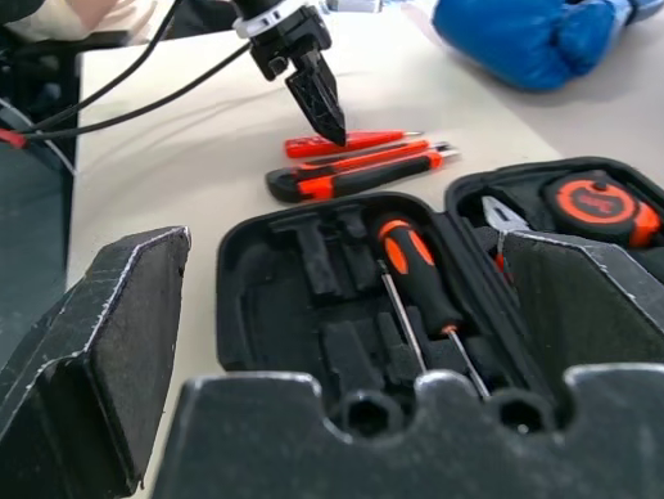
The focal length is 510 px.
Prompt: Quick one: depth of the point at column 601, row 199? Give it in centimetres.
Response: 33.6 cm

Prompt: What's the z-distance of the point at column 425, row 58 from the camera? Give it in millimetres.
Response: 550 mm

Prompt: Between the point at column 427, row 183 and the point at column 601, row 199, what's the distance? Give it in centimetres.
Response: 12.1 cm

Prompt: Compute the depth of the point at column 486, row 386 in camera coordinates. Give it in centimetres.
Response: 25.7 cm

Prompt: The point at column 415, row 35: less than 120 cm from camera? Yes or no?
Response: Yes

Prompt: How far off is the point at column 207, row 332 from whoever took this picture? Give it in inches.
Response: 12.0 in

